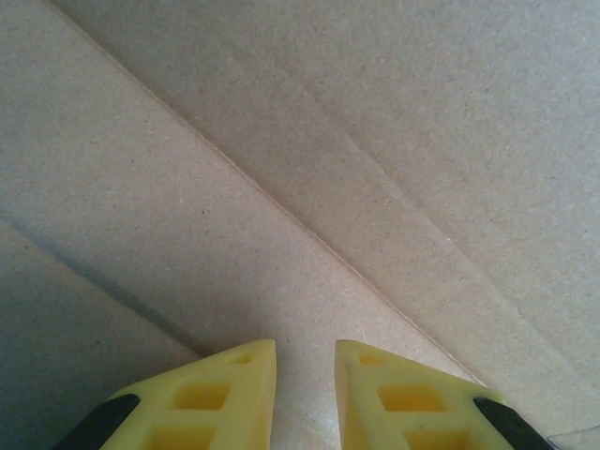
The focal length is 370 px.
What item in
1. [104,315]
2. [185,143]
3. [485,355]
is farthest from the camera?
[485,355]

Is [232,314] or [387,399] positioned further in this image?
[232,314]

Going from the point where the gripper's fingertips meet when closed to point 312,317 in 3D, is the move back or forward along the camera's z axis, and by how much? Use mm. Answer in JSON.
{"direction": "forward", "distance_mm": 20}

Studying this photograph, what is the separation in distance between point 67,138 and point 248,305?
0.063m

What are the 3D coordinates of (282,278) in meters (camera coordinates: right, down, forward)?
(-0.005, 0.017, 0.111)

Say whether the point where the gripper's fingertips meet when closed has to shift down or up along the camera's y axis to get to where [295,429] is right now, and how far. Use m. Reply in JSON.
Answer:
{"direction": "down", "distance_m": 0.023}

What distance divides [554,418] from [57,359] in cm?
19.8

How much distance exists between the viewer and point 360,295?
0.125 m

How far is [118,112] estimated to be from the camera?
0.098 meters

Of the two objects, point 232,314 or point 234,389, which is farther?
point 232,314

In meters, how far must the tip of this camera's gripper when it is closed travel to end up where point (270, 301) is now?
0.021

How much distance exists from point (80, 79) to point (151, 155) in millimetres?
25

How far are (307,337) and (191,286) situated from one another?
3.8 cm

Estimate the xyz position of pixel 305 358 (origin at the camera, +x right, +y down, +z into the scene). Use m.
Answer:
(0.002, 0.040, 0.108)

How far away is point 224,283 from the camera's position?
10.1 centimetres

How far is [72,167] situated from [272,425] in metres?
0.084

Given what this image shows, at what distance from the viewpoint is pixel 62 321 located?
0.079 m

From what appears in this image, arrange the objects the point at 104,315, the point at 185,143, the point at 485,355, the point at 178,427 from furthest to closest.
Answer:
the point at 485,355 → the point at 185,143 → the point at 104,315 → the point at 178,427

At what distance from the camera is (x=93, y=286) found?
0.084 meters

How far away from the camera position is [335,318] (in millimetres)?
118

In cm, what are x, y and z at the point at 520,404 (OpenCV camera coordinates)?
(9.6, 7.8, 15.7)

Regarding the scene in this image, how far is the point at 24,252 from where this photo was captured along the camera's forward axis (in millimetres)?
78

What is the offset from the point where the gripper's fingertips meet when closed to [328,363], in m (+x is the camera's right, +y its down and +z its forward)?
(0.008, 0.008, 0.019)

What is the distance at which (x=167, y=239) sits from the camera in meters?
0.096

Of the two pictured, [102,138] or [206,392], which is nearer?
[206,392]

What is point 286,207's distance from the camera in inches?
4.73
